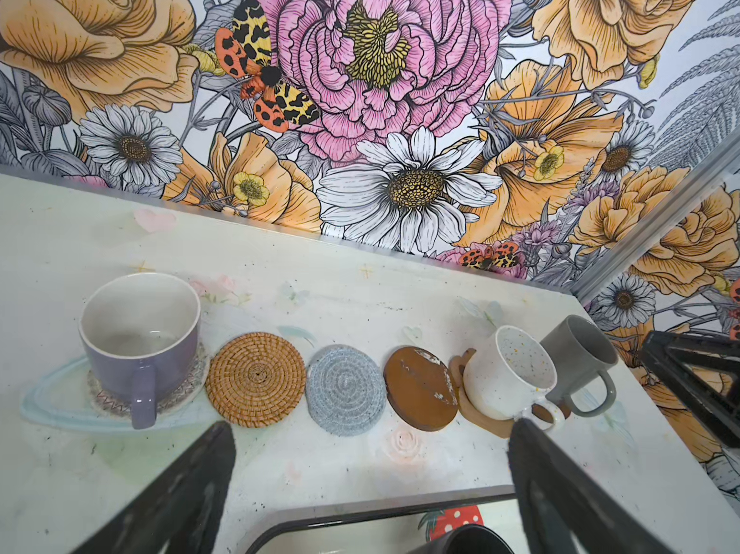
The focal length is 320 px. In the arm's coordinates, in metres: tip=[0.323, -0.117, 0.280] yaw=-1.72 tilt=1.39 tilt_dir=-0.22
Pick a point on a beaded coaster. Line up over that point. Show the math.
Beaded coaster: pixel (185, 393)
Going straight down, the gripper lands: below the picture
Gap right in the picture ≈ -0.099 m
Gap up in the picture ≈ 0.139 m
Picture right, in the arm's axes = (cos(yaw), sin(yaw)) = (cos(-1.72), sin(-1.72)) = (-0.149, -0.989)
Picture up, in the arm's axes = (-sin(yaw), cos(yaw)) = (0.989, -0.149)
Move = gap right × picture right + gap up × picture up = -0.099 × (-0.149, -0.989) + 0.139 × (0.989, -0.149) = (0.152, 0.077) m
Goal = tip + move = (0.323, -0.117) + (0.152, 0.077) = (0.475, -0.040) m
Length of the move = √(0.152² + 0.077²) = 0.170 m
Lined up to begin with (within 0.02 m)? 0.170 ≥ 0.02, so no
